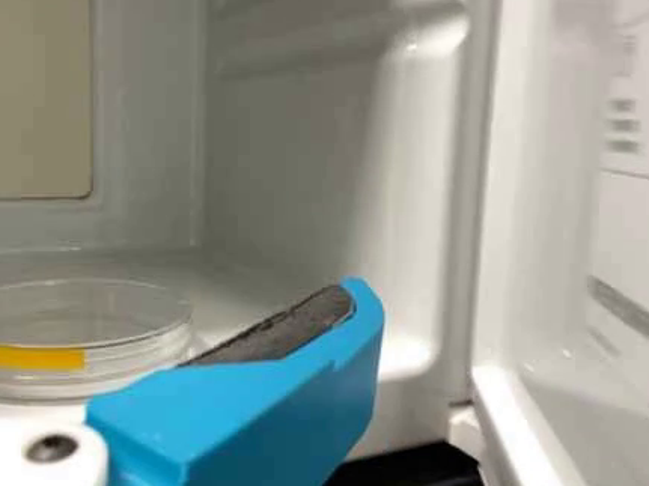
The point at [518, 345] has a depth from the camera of twenty-six centimetres.
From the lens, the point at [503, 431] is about twenty-four centimetres away.
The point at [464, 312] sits twenty-seven centimetres from the camera.
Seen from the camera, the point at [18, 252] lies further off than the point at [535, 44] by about eighteen centimetres.
